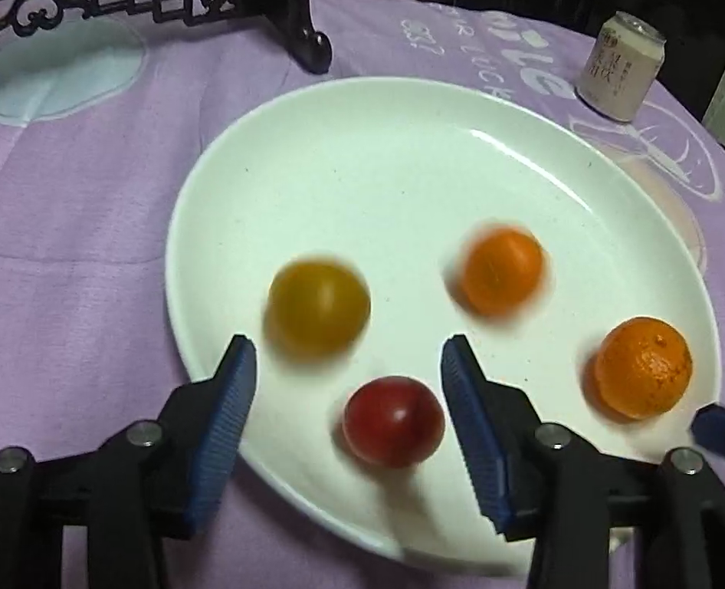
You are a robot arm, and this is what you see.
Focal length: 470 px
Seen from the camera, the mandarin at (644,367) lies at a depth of 16cm.
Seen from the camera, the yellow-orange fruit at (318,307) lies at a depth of 15cm.
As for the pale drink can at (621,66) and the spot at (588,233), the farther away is the pale drink can at (621,66).
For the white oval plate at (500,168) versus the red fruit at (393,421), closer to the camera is the red fruit.
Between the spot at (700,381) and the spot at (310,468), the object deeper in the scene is the spot at (700,381).
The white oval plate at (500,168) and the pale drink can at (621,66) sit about 19cm from each other.
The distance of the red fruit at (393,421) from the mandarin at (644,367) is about 11cm.
